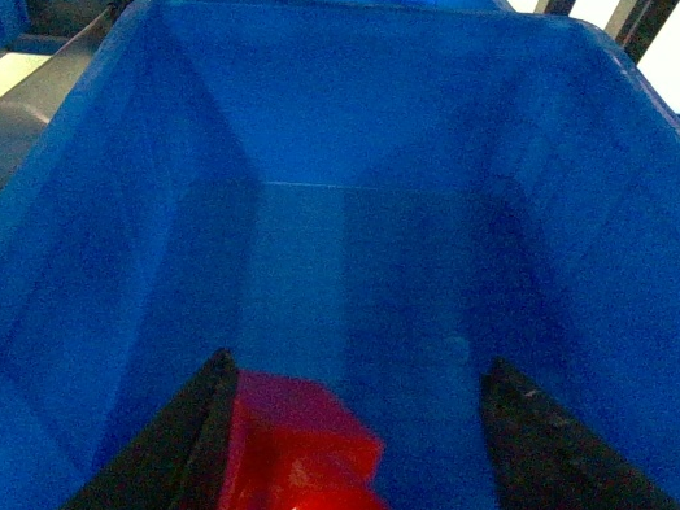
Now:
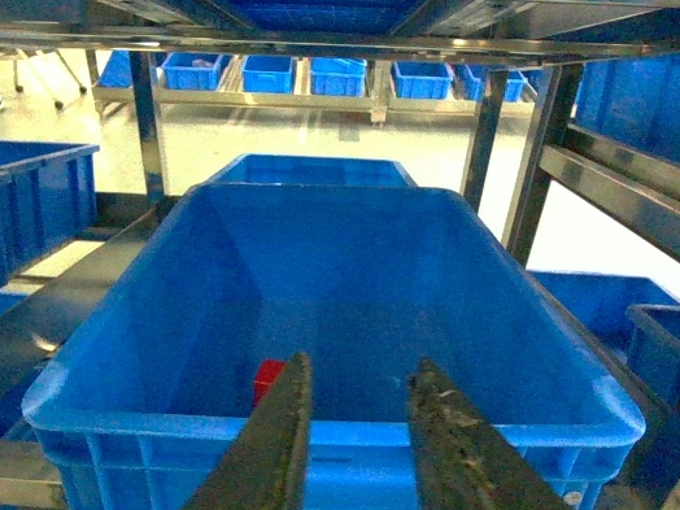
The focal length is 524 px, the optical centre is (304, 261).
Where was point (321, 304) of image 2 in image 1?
[347, 191]
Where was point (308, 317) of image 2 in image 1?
[328, 215]
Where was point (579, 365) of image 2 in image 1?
out of view
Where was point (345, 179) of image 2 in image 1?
out of view
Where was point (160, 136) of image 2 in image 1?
out of view
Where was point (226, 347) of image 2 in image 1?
[206, 271]
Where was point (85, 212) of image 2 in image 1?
[8, 9]
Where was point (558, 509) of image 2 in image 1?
on the gripper
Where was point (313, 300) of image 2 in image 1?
[335, 184]
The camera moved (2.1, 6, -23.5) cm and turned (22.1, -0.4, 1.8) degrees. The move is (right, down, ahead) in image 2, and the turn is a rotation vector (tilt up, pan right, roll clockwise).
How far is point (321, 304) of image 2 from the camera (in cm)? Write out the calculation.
In image 1: (347, 191)
Lens distortion: small
With the camera's turn undone = (347, 191) rotated by (-22.1, 0.4, -1.8) degrees = (353, 395)
Disparity in y = 395 - 304 = 91 px
Pixels from centre = 395 - 261 = 134 px
Depth = (focal length * move down - pixels from centre * move ahead) / disparity = (524 * 6 - 134 * (-23.5)) / 91 = (3144 - (-3149)) / 91 = 6293 / 91 = 69.2 cm
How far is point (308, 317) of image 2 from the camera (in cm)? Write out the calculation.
In image 1: (328, 215)
Lens distortion: small
With the camera's turn undone = (328, 215) rotated by (-22.1, 0.4, -1.8) degrees = (335, 421)
Disparity in y = 421 - 317 = 104 px
Pixels from centre = 421 - 261 = 160 px
Depth = (focal length * move down - pixels from centre * move ahead) / disparity = (524 * 6 - 160 * (-23.5)) / 104 = (3144 - (-3760)) / 104 = 6904 / 104 = 66.4 cm
